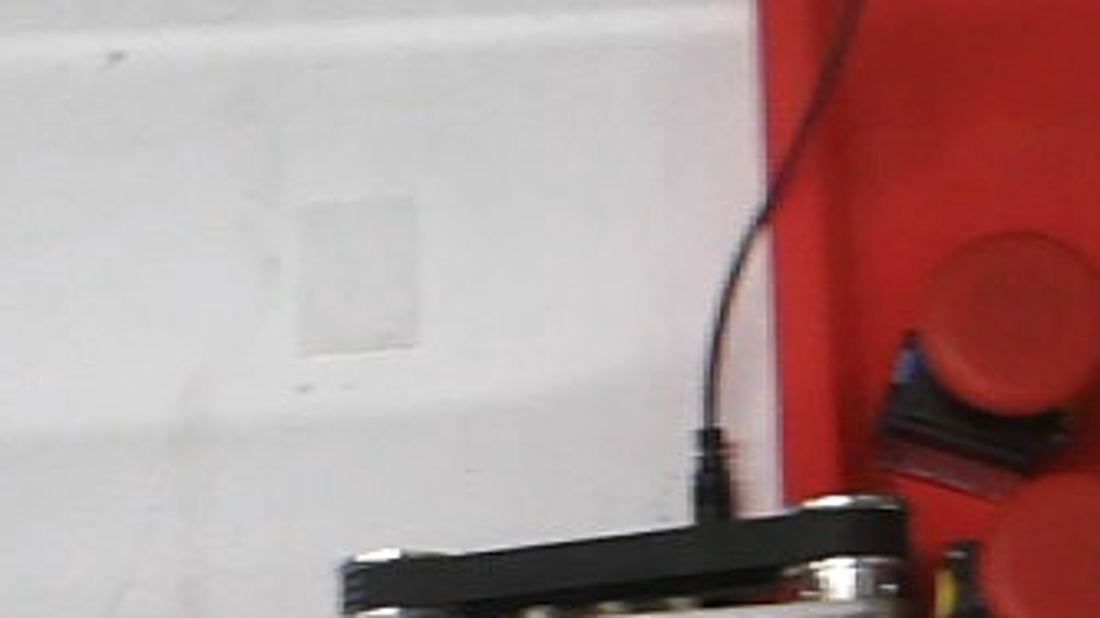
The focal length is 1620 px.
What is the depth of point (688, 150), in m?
0.414
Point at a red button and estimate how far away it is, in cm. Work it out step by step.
Location: (1015, 332)
Edges: (996, 412), (1040, 235)
Span in pixels = √((1040 − 996)² + (412 − 235)²) = 182 px
True span ≈ 3.7 cm
Distance = focal length × true span / span in pixels = 1620 × 3.7 / 182 = 32.9 cm
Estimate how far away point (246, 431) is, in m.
0.396
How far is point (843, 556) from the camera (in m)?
0.312
